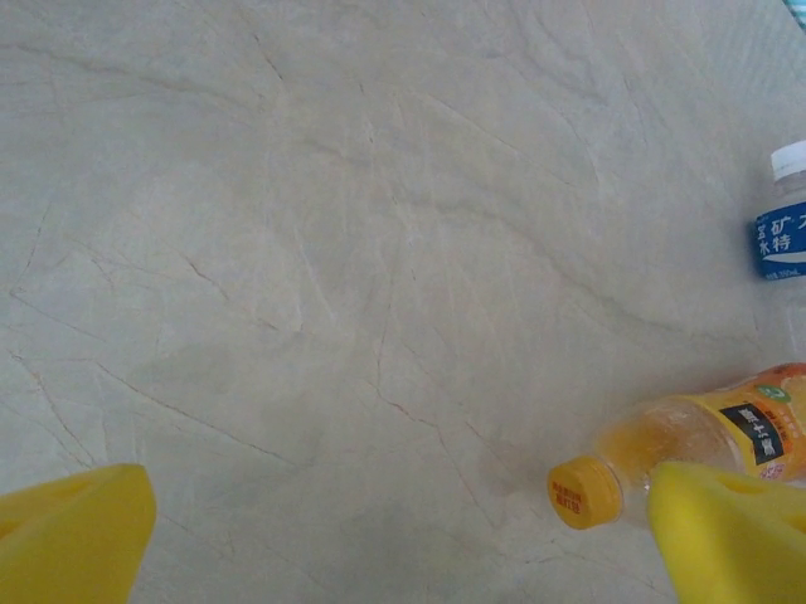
State whether the gripper appears to the left or right of the orange cap at (x=583, y=487) in the photo.

Left

If the gripper's fingertips can travel only 13 in, is the orange juice bottle at (x=739, y=428) within reach?

Yes

If the gripper moves 7 in forward, will its fingertips undershoot the orange cap at (x=583, y=487)?

No

